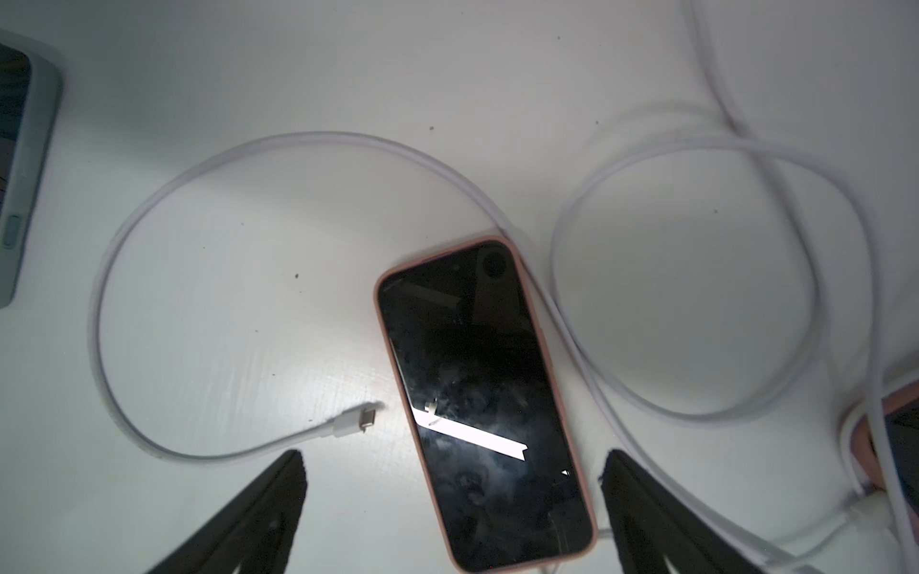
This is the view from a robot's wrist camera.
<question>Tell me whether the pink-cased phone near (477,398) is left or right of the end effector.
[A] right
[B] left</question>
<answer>[A] right</answer>
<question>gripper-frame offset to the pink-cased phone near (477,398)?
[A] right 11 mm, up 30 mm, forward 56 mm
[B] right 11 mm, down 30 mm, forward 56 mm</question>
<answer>[B] right 11 mm, down 30 mm, forward 56 mm</answer>
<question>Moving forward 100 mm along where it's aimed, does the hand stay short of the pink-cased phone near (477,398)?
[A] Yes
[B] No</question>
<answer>[B] No</answer>
